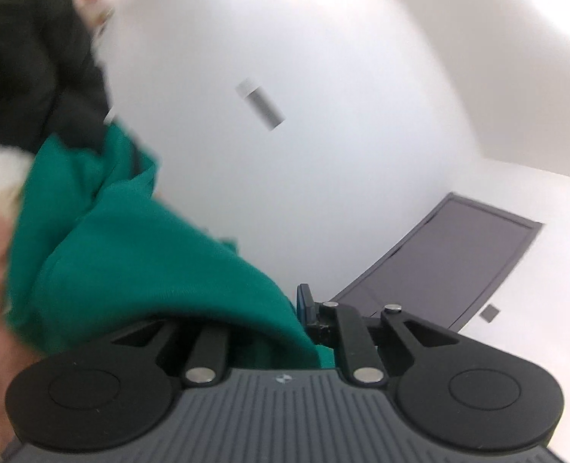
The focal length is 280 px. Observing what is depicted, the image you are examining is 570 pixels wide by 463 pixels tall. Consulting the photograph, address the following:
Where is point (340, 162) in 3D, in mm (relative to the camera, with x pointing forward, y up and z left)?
(1846, 461, -370)

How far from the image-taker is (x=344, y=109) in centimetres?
173.1

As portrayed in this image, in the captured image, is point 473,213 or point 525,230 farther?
point 473,213

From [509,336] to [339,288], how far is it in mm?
1348

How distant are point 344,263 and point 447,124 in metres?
1.46

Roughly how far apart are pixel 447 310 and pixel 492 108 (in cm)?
165.1

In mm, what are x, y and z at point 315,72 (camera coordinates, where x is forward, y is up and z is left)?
(1606, 1018, -194)

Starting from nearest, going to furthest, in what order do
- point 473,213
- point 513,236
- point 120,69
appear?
point 120,69
point 513,236
point 473,213

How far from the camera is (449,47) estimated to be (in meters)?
1.57

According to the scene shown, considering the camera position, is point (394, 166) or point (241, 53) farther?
point (394, 166)

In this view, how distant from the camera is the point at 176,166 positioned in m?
1.61

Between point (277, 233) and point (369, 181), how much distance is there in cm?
75.2

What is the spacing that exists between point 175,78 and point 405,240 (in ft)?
6.79

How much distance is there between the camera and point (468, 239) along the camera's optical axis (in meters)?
1.79

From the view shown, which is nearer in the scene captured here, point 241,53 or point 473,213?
point 241,53

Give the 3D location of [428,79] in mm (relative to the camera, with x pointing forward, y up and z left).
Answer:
(1786, 1191, -1132)

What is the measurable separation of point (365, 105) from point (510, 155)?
58.30 inches

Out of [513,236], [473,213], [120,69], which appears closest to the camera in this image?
[120,69]

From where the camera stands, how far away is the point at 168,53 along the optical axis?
53.99 inches

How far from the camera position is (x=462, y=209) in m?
2.01

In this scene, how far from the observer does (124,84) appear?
1.36m

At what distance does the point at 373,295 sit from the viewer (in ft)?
6.62

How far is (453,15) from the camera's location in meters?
1.28
